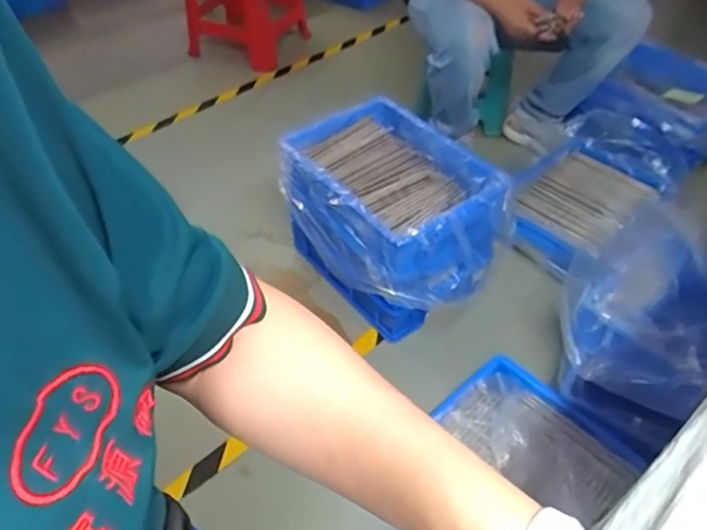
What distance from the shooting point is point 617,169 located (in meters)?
1.402

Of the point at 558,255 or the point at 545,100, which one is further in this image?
the point at 545,100

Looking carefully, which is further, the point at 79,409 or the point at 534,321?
the point at 534,321

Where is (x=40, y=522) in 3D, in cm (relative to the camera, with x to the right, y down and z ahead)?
(-9.9, 8.1, 18.0)

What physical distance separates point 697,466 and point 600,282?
835mm

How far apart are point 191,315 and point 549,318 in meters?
1.148

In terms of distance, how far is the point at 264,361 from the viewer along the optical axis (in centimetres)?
30.1

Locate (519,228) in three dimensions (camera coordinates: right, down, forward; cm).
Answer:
(37.8, -8.3, 129.4)

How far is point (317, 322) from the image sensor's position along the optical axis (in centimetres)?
32.5

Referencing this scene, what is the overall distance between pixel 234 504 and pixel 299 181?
628 millimetres

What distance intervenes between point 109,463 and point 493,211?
37.84 inches

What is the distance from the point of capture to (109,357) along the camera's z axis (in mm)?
211

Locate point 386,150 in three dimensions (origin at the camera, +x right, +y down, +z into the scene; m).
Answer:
(0.073, -0.254, 1.265)

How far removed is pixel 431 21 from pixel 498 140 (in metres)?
0.501

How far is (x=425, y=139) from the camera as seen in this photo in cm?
122.1

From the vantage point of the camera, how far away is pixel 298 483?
1.035 meters

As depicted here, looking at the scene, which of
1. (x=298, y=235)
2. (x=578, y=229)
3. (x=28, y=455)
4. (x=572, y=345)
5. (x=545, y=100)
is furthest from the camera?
(x=545, y=100)

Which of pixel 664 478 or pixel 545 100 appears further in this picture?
pixel 545 100

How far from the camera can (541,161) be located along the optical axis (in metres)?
1.498

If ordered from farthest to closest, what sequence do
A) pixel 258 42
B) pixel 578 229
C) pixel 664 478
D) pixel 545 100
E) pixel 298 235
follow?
pixel 258 42, pixel 545 100, pixel 578 229, pixel 298 235, pixel 664 478

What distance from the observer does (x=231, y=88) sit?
1884 millimetres

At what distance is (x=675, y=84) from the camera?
1363 mm

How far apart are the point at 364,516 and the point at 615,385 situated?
1.570ft
